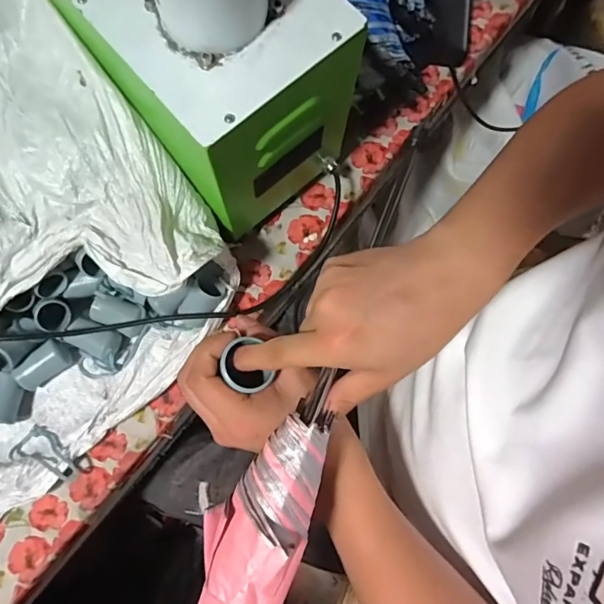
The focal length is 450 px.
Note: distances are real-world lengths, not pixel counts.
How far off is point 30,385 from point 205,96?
378 mm

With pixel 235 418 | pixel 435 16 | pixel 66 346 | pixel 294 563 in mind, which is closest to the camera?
pixel 294 563

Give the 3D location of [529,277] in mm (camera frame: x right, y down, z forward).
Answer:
(173, -19, 359)

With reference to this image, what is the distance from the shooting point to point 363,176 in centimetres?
59.1

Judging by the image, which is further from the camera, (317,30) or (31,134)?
(31,134)

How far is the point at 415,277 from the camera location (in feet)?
0.90

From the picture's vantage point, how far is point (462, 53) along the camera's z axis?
0.60 meters

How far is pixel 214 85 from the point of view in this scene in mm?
349

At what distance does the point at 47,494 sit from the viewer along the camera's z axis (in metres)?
0.49

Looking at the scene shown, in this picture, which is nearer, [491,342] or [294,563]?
[294,563]

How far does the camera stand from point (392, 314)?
26.7 cm

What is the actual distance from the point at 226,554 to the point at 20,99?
47.9 centimetres

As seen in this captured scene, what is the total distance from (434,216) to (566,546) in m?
0.85

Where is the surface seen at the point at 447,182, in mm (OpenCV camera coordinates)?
(309, -260, 997)

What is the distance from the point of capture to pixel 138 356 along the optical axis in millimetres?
527

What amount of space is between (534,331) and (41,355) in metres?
0.49

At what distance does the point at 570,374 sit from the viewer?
29.7 centimetres

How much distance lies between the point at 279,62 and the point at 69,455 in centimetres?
45.5

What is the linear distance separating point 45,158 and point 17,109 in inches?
2.53

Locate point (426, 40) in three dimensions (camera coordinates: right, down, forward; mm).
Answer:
(155, -333, 583)

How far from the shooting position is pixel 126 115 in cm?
44.2

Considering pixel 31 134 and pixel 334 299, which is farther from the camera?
pixel 31 134

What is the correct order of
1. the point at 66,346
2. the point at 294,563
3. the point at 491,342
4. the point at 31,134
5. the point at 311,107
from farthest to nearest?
the point at 66,346, the point at 31,134, the point at 311,107, the point at 491,342, the point at 294,563
